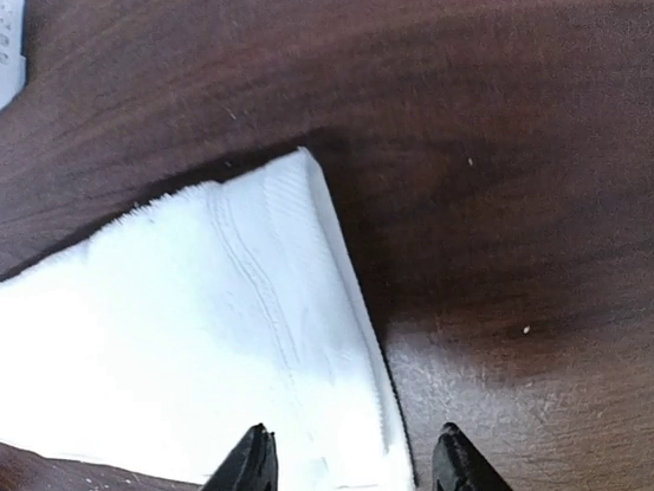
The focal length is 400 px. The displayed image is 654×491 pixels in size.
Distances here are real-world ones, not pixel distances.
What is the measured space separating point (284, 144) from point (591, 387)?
0.133m

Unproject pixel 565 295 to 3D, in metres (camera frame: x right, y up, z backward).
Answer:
(0.074, -0.016, -0.108)

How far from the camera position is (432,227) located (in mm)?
118

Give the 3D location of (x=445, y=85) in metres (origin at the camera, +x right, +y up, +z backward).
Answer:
(0.035, 0.047, -0.109)

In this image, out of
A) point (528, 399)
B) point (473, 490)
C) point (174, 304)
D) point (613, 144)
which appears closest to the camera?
point (473, 490)

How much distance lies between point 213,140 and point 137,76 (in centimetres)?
5.0

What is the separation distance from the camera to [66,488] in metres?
0.236

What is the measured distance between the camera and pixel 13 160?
182 millimetres

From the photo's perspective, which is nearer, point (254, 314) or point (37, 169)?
point (254, 314)

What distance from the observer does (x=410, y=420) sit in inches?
5.19

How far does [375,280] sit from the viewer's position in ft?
0.416

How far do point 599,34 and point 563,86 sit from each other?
23mm

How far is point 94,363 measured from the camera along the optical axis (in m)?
0.167

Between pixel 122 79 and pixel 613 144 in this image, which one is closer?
pixel 613 144

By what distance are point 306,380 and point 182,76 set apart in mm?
118

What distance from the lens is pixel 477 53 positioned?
0.342ft

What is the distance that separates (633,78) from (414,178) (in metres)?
0.078

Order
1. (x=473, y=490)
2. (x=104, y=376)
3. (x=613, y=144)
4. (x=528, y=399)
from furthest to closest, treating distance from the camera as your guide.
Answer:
(x=104, y=376), (x=528, y=399), (x=613, y=144), (x=473, y=490)

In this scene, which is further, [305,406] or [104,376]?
[104,376]

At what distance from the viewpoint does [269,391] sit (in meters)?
0.134

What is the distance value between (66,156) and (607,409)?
25.2 cm

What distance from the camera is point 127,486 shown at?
0.657 ft

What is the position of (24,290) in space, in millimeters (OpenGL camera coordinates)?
(-169, -27, -179)
